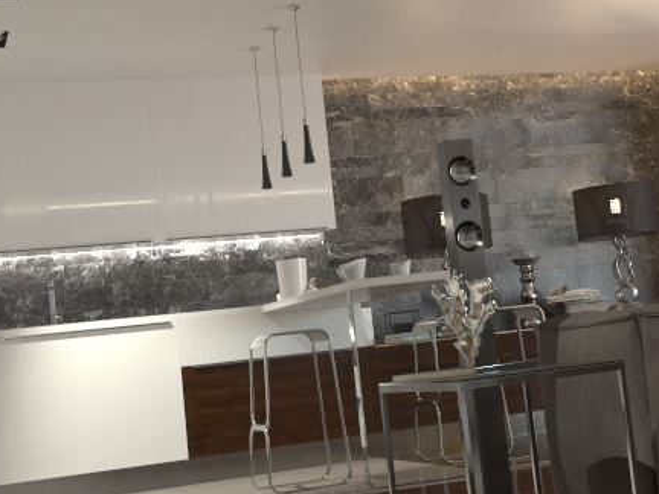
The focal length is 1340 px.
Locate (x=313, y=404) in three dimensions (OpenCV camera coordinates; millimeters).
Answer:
(-89, 953, 8289)

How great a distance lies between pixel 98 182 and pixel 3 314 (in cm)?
99

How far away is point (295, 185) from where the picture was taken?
345 inches

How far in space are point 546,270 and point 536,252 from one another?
6.1 inches

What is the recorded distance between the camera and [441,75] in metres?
9.30

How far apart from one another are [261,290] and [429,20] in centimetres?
229

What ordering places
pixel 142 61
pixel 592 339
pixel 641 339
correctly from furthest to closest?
pixel 142 61 > pixel 592 339 > pixel 641 339

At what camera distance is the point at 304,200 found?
877 cm

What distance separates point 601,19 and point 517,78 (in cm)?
171

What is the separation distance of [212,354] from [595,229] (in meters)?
2.85

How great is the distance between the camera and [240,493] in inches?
282

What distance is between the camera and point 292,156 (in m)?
8.78

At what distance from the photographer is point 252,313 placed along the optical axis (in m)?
8.25

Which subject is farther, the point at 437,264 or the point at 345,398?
the point at 437,264

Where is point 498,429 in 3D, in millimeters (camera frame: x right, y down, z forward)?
(509, 548, 4061)

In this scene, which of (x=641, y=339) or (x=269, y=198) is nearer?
(x=641, y=339)

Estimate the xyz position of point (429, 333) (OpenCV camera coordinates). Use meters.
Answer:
(0.69, 0.59, 9.29)

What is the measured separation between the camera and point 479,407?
13.3ft

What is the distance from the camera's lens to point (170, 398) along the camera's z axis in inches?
317

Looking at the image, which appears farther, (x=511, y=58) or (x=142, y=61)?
(x=511, y=58)

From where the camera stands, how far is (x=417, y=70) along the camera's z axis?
9.07 meters

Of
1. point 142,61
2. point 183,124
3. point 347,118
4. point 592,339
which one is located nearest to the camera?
point 592,339

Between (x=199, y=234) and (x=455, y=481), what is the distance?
9.25 ft
